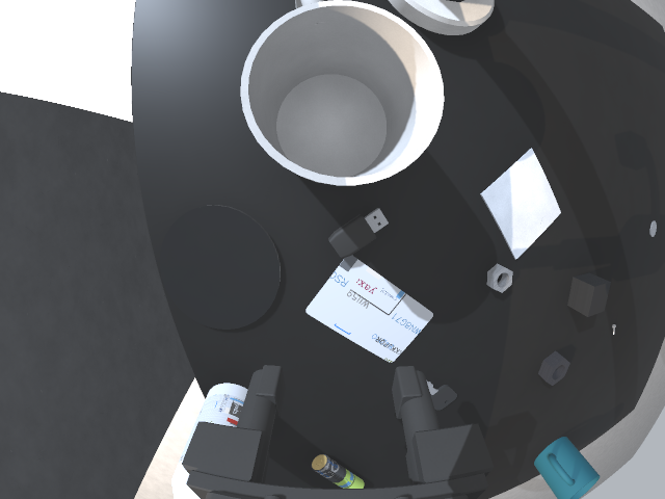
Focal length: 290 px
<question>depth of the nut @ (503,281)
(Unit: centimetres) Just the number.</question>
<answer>21</answer>
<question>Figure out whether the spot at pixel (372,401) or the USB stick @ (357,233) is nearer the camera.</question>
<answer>USB stick @ (357,233)</answer>
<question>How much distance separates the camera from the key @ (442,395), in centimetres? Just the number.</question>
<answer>23</answer>
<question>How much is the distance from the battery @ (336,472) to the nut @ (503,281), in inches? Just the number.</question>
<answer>10</answer>
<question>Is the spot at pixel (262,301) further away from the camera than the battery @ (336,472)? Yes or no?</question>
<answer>no</answer>
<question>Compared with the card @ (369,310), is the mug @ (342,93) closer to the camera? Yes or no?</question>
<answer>yes</answer>
